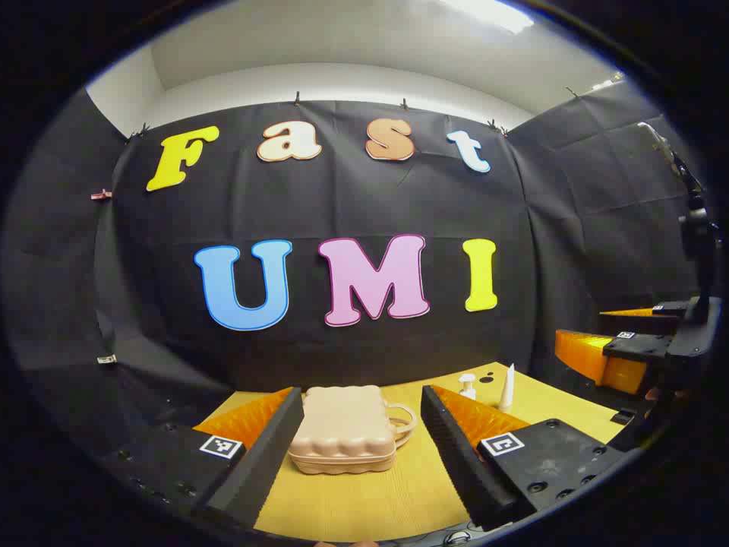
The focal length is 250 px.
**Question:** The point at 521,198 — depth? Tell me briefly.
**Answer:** I'd estimate 100 cm.

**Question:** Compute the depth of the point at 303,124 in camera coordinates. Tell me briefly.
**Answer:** 82 cm.

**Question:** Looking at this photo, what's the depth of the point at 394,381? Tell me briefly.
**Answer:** About 83 cm.

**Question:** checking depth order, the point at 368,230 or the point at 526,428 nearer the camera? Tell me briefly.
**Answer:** The point at 526,428, it seems.

